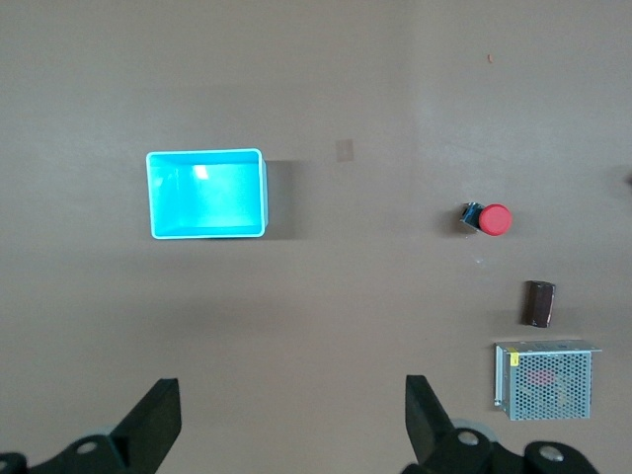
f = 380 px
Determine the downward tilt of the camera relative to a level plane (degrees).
approx. 84 deg
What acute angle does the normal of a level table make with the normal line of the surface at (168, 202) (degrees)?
approx. 81 deg
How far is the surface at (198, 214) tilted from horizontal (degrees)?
approx. 5 deg
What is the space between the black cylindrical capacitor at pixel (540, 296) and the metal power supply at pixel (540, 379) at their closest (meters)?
approx. 0.024 m
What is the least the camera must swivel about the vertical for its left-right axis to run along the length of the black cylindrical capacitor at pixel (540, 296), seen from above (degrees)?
approx. 86 deg
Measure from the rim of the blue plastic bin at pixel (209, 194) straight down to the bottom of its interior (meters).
approx. 0.069 m
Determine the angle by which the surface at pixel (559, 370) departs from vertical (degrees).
approx. 87 deg
